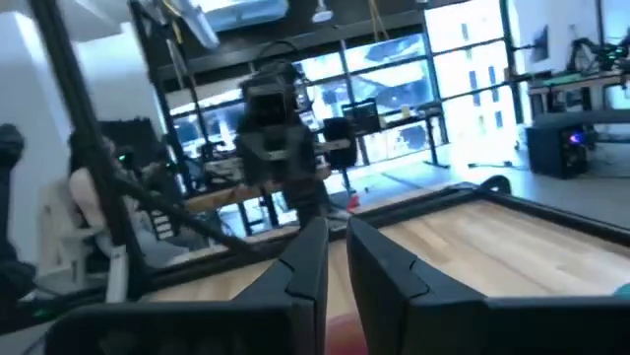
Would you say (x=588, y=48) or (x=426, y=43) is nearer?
(x=588, y=48)

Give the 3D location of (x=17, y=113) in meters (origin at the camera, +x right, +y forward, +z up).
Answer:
(-2.480, 2.653, 0.542)

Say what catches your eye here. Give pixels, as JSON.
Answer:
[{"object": "person", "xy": [88, 197]}]

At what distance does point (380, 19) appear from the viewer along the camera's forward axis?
370.3 cm

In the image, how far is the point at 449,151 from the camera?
408.9 centimetres

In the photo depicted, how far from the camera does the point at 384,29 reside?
12.246 ft

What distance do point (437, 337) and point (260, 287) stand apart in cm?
3.2

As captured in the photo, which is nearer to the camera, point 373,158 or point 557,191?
point 557,191

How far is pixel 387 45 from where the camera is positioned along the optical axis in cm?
377.7

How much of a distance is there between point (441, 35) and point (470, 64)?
493 mm

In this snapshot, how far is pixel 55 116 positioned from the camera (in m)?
2.804

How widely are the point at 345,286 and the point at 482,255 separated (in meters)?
0.212

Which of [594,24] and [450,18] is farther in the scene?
[450,18]

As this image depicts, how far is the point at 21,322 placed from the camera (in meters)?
0.592

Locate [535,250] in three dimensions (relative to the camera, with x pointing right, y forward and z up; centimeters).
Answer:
(31.8, 45.8, -10.3)

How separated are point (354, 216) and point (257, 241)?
220 mm

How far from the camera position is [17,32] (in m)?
2.634

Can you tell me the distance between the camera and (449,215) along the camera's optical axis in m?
0.667
